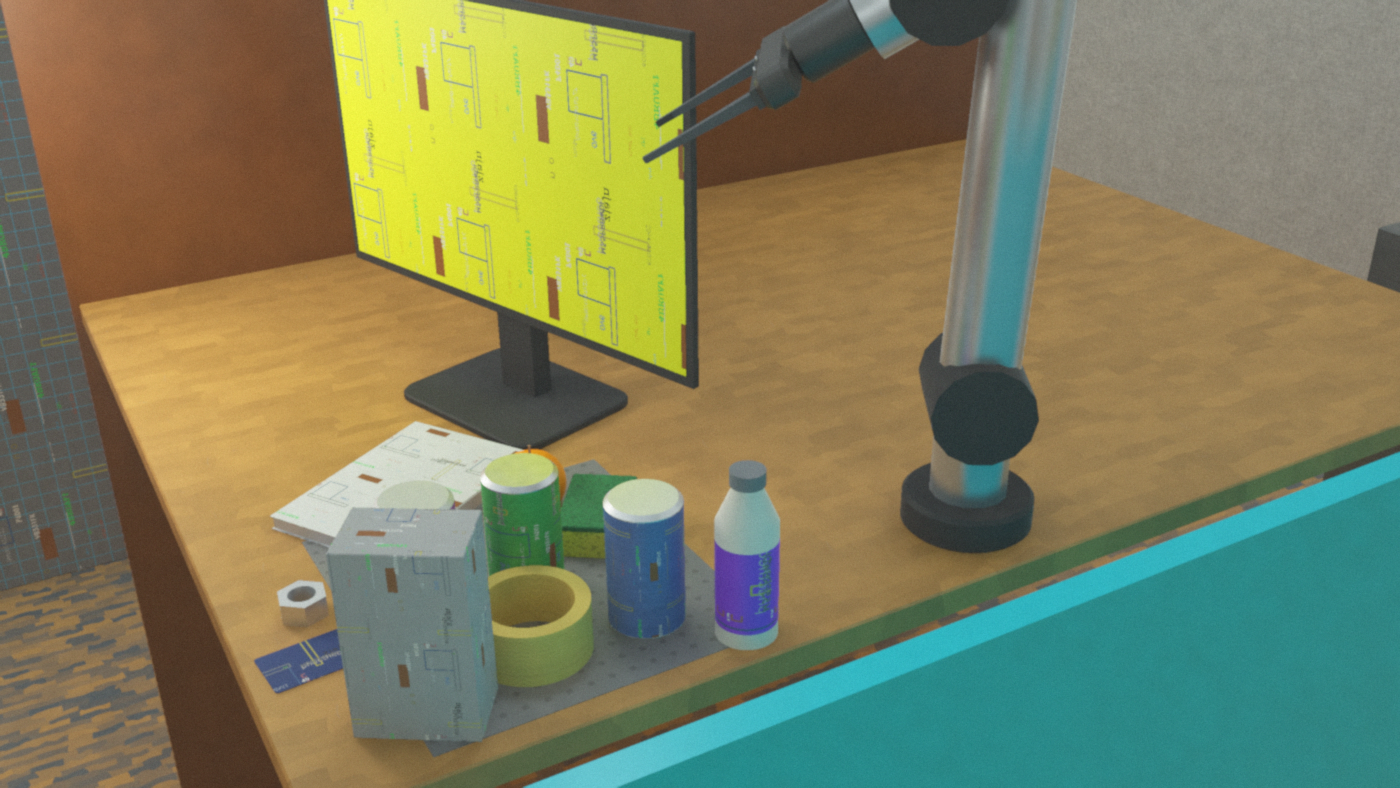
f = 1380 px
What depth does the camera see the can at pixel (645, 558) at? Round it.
around 111 centimeters
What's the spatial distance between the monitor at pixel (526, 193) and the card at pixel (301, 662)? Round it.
around 53 centimeters
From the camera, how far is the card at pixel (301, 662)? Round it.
around 113 centimeters
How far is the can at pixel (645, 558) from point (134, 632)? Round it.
around 193 centimeters
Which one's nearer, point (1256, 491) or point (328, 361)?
point (1256, 491)
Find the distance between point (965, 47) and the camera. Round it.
around 240 centimeters
